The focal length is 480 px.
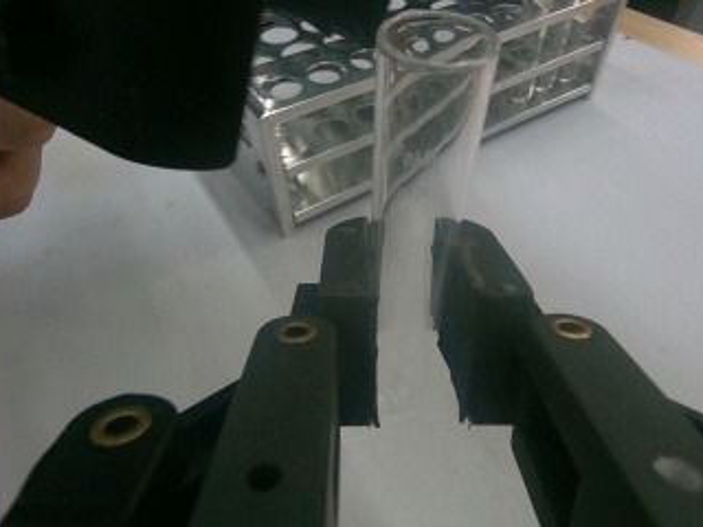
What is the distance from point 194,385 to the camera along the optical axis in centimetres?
20.1

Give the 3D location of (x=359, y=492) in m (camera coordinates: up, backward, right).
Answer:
(-0.082, -0.169, 0.003)

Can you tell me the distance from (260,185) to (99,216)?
10.0 cm

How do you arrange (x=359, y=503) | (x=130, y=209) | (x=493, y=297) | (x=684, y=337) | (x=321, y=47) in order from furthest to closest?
1. (x=130, y=209)
2. (x=321, y=47)
3. (x=684, y=337)
4. (x=359, y=503)
5. (x=493, y=297)

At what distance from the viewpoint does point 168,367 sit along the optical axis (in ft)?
0.68

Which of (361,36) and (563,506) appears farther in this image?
(361,36)

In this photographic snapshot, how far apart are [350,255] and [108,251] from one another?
21.2cm

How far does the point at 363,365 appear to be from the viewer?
78mm

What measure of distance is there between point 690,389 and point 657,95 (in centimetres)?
23.8

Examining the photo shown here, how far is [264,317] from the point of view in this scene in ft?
0.73

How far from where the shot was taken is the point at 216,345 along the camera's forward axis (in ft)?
0.70

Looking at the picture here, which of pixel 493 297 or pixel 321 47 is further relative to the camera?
pixel 321 47

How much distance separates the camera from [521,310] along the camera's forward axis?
76 millimetres

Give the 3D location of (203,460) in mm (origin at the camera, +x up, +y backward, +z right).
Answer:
(-26, -64, -20)

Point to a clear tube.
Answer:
[431,141]

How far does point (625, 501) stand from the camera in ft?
0.15

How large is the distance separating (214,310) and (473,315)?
172 millimetres

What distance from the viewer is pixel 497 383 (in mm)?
80
